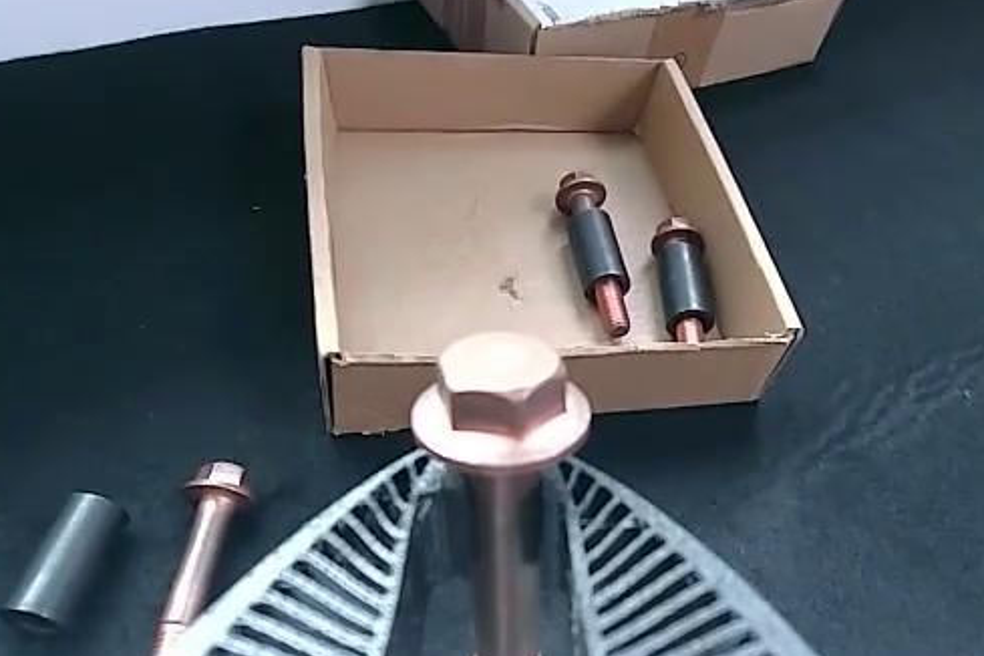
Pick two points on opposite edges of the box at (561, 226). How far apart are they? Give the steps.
Physical span ≈ 15.2 cm
Opposite edges: (312, 242), (748, 215)
Span in the image = √((748 - 312)² + (242 - 215)²) = 437 px
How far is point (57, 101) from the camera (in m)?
0.359
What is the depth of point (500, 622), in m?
0.121
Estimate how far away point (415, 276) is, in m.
0.335
